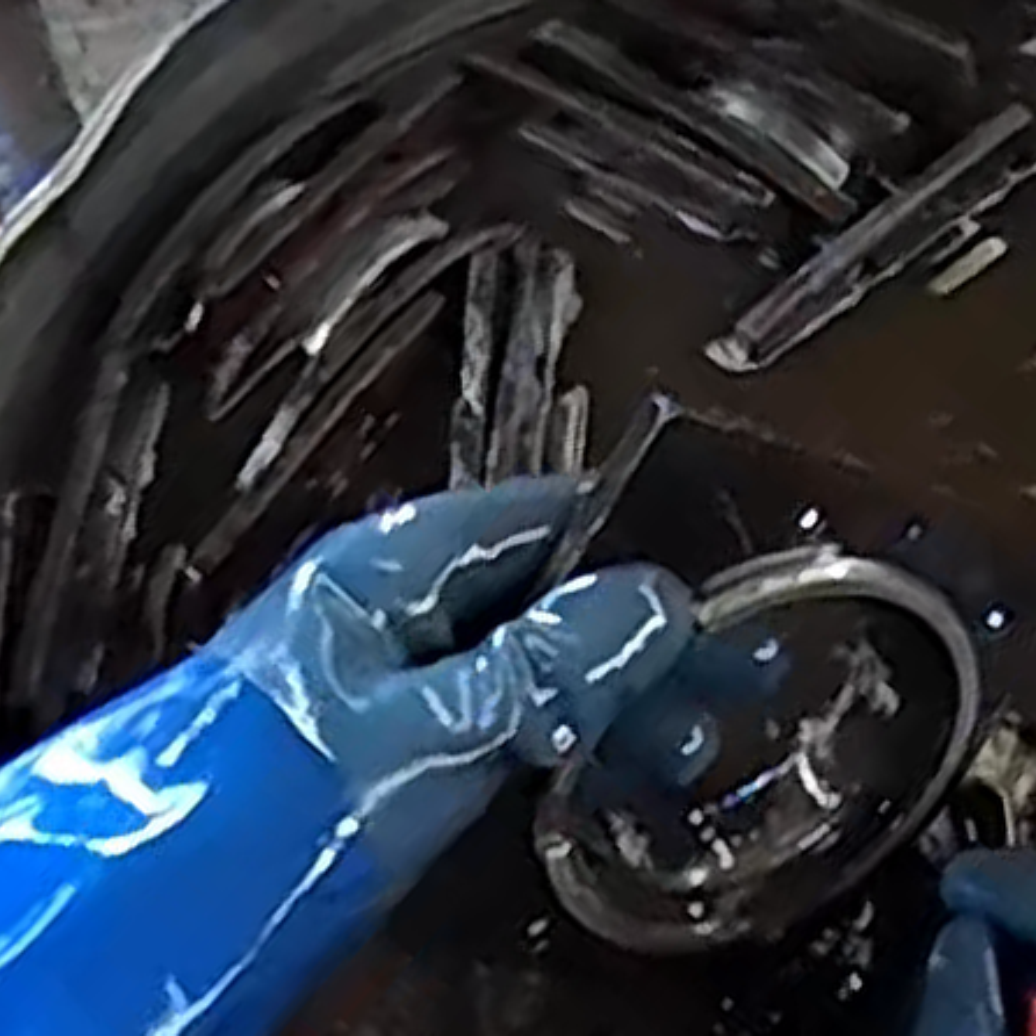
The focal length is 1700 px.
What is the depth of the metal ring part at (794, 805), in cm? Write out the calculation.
Edge pixels: (913, 574), (619, 949)
Physical size ≈ 11.7 cm
Size in the image = √((913 − 619)² + (949 − 574)²) = 477 px
Distance = focal length × physical size ÷ size in the image = 1700 × 11.7 ÷ 477 = 41.7 cm
